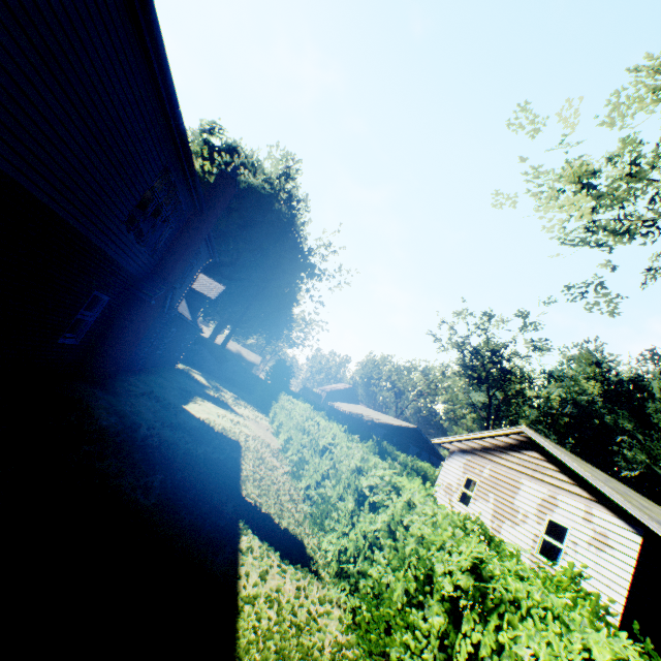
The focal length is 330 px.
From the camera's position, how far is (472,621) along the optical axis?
3896 mm

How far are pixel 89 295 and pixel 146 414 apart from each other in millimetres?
3880

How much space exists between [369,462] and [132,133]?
29.4ft

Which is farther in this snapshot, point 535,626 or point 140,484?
point 140,484

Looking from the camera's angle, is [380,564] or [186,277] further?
[186,277]

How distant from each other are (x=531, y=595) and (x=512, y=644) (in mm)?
523

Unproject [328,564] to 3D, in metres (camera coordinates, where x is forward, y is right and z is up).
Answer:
(6.93, -0.03, -4.90)

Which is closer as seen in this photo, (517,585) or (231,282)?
(517,585)

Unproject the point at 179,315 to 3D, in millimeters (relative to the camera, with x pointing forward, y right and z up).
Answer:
(17312, -7926, 784)

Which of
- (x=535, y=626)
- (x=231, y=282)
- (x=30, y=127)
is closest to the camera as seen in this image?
(x=535, y=626)

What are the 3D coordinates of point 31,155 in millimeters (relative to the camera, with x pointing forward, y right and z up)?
(5055, -4573, 2677)

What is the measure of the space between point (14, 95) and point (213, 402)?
1695 cm

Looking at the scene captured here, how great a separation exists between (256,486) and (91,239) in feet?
24.5

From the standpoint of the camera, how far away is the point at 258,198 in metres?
43.1

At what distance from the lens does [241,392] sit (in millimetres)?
33688

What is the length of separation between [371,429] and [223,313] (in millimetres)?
40442

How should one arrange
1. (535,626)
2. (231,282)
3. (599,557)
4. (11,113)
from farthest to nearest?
1. (231,282)
2. (599,557)
3. (11,113)
4. (535,626)

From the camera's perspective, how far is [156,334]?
1620 centimetres

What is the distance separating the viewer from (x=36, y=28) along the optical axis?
13.7ft

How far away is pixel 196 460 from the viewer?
29.1 feet

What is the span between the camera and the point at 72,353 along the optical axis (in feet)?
31.4

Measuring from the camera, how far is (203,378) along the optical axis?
1026 inches

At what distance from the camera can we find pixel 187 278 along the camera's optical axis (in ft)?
52.3
